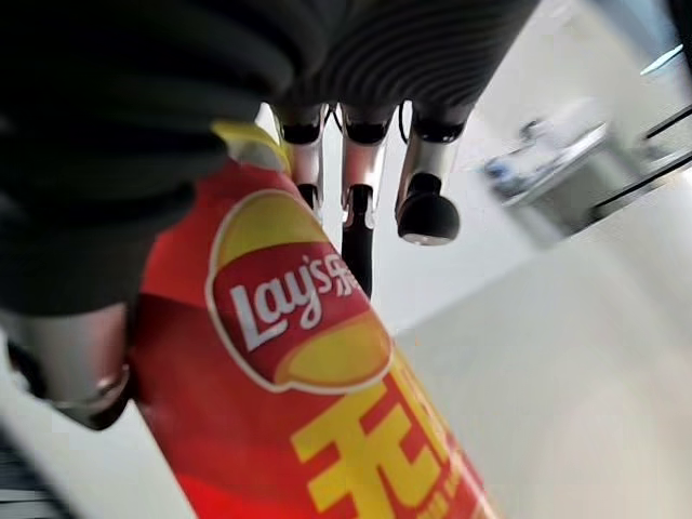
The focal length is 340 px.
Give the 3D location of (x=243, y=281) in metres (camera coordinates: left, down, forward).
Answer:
(0.019, 0.001, 0.076)

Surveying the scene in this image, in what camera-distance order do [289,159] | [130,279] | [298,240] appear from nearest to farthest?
[130,279] < [298,240] < [289,159]

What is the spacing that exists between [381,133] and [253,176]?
0.231ft

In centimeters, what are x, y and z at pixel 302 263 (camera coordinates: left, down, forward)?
(0.7, -0.3, 8.1)

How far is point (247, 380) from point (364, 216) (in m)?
0.101

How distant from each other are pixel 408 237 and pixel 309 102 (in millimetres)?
58

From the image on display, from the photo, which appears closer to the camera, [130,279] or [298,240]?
[130,279]

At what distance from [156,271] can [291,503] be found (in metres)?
0.057

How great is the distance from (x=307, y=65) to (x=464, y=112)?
62 millimetres

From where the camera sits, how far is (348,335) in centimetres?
7.8

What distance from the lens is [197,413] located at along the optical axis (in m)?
0.073

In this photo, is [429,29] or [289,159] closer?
[429,29]

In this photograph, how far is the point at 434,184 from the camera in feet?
0.411

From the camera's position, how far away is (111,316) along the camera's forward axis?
63mm

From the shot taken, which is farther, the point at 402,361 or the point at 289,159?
the point at 289,159

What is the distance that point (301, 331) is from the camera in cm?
7.6

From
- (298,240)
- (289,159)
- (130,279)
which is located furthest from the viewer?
(289,159)

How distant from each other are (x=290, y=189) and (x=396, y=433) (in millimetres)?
66

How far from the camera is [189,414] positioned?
7.3cm

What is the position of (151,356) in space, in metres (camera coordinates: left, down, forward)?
(0.040, 0.018, 0.077)

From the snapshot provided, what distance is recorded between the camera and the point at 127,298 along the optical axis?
64 mm

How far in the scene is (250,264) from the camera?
0.254 feet

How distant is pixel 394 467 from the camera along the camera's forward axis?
70 millimetres
